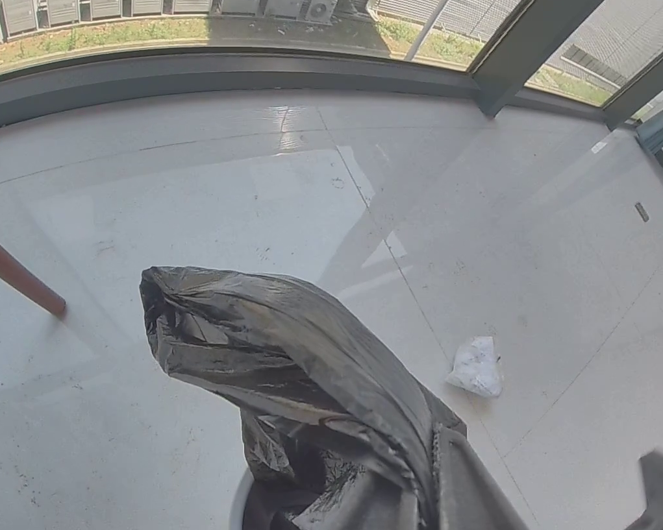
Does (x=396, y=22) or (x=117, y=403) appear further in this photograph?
(x=396, y=22)

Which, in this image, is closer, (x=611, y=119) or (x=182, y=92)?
(x=182, y=92)

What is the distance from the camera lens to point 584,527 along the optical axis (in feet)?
1.62

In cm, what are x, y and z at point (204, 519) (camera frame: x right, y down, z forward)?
(-18.6, 33.2, 39.0)

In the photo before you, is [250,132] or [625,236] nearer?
[250,132]

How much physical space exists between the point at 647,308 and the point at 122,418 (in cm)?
157.0

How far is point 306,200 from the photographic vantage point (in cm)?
65.9

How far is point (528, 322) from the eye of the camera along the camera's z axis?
2.302ft

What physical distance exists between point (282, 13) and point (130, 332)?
70.0cm

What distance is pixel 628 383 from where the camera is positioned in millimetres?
723

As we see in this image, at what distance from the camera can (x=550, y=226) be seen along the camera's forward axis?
901 millimetres

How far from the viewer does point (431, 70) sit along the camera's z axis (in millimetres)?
960

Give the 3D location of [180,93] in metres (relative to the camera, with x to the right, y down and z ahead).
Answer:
(-0.332, -0.352, 0.664)

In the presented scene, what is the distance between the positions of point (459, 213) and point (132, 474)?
809 mm

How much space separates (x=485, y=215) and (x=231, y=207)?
61.0cm

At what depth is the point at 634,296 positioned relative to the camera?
3.043 ft

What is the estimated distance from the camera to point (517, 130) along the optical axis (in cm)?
110.6

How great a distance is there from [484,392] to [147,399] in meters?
0.52

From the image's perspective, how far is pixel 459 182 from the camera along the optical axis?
835 millimetres

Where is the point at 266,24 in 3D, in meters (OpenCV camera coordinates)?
(-0.172, -0.536, 0.680)

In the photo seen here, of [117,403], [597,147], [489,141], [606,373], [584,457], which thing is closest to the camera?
[117,403]

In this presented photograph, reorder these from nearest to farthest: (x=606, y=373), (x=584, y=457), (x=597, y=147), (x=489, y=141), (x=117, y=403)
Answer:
(x=117, y=403), (x=584, y=457), (x=606, y=373), (x=489, y=141), (x=597, y=147)

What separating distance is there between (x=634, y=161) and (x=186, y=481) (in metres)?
2.75
